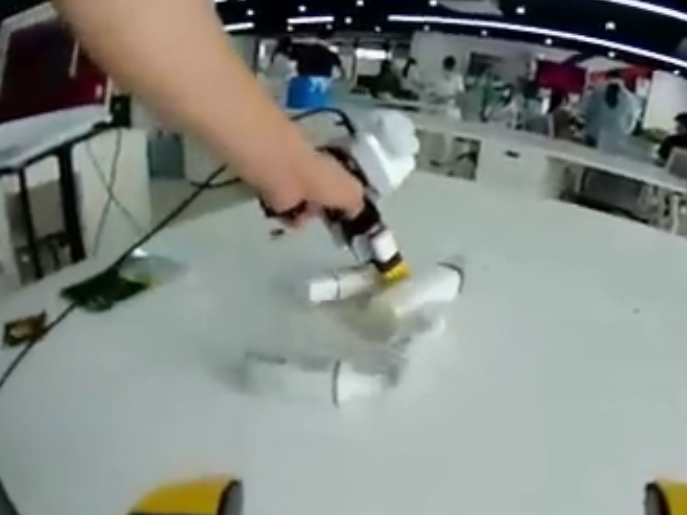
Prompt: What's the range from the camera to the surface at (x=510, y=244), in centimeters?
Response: 68.2 centimeters

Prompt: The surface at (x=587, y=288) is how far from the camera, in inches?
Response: 21.4 inches

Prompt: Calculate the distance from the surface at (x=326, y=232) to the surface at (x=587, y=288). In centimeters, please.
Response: 40.4 centimeters

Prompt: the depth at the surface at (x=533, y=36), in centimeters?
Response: 485.6 centimeters

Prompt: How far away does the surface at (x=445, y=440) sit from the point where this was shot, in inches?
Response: 11.5 inches

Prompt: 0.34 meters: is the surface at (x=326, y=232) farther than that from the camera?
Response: yes

